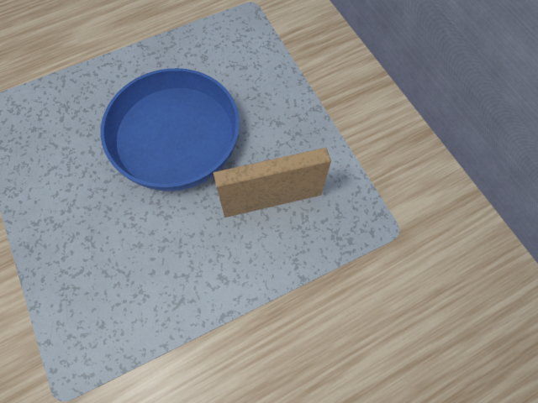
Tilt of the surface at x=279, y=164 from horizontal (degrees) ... 0
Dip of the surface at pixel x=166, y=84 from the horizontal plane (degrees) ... 70
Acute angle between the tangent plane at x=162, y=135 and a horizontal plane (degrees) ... 0
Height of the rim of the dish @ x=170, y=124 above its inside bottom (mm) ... 19
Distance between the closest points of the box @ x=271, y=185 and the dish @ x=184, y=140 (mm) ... 20
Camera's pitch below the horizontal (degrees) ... 68
